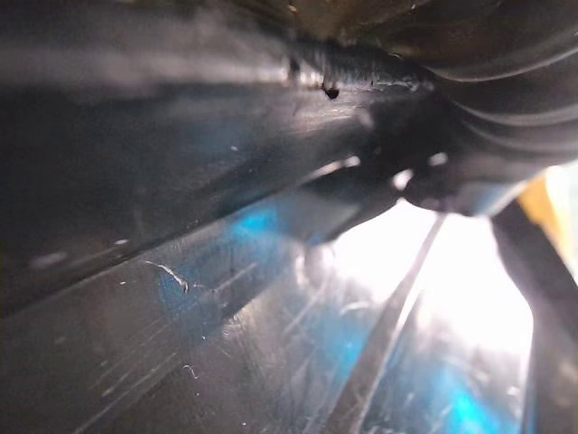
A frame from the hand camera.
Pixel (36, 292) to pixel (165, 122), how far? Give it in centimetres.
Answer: 4.8 cm
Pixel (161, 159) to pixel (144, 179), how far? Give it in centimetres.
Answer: 0.7 cm
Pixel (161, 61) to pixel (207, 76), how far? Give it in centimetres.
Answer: 1.0 cm
